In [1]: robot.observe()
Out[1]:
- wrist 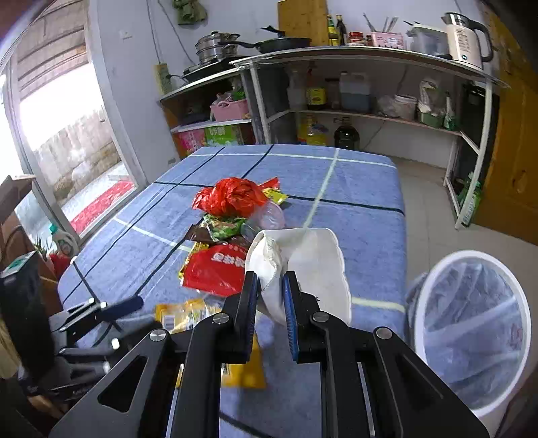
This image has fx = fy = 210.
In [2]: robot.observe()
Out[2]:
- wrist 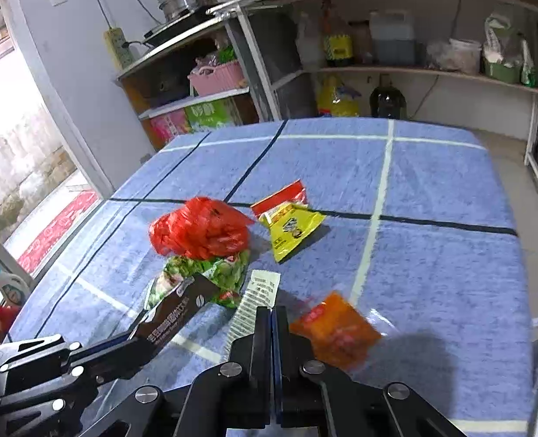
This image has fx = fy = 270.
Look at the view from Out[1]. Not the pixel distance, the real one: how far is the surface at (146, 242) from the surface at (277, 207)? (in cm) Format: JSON {"answer_cm": 23}
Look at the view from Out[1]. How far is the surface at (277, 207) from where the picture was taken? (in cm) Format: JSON {"answer_cm": 25}
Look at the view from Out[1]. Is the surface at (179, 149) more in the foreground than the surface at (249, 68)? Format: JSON {"answer": false}
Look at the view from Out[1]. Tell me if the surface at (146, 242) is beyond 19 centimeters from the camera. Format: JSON {"answer": true}
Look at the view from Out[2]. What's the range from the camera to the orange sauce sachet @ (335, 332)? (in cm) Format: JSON {"answer_cm": 16}
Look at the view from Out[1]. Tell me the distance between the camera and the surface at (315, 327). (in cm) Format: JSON {"answer_cm": 7}
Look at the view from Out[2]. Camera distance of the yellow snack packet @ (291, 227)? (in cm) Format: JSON {"answer_cm": 22}
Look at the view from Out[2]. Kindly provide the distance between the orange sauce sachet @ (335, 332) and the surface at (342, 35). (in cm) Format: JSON {"answer_cm": 101}
